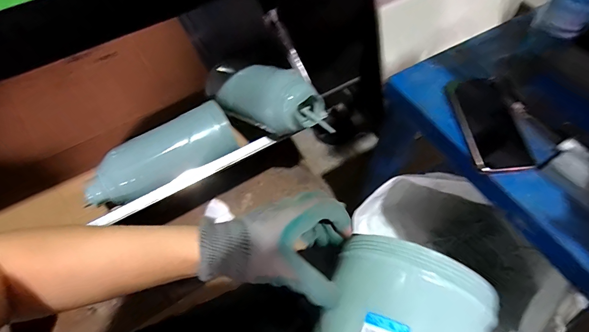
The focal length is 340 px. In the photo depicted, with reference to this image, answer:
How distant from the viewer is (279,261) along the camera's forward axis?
31.8 centimetres

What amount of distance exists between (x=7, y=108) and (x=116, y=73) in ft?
0.939

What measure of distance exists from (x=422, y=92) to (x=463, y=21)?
82.8 cm

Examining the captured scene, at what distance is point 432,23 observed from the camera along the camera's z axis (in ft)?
3.577

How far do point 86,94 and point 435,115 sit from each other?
99.3cm

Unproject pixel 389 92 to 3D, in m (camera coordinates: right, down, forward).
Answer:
(0.166, -0.128, 0.599)

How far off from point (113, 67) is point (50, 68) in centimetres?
16.0

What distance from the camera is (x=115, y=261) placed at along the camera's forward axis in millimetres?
316

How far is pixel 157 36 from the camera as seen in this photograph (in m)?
1.057

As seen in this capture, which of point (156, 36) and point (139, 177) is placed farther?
point (156, 36)

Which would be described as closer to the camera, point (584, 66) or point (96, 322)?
point (584, 66)

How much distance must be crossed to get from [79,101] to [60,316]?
60.3 centimetres

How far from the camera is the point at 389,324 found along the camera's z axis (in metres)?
0.276

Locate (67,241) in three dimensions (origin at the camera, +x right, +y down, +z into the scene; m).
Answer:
(-0.214, 0.071, 0.323)

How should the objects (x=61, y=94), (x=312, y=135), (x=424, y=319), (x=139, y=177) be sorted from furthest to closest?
(x=312, y=135), (x=61, y=94), (x=139, y=177), (x=424, y=319)

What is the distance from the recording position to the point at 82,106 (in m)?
1.047

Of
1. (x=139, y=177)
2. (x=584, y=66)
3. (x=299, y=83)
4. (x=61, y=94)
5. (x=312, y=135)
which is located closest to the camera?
(x=584, y=66)

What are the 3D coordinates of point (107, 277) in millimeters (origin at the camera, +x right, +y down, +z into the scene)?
(-172, 103, 316)

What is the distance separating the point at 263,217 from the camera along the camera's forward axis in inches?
13.29

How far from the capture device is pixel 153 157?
0.814 meters

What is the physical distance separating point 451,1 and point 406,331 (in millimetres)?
1135

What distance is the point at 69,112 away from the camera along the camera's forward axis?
41.13 inches
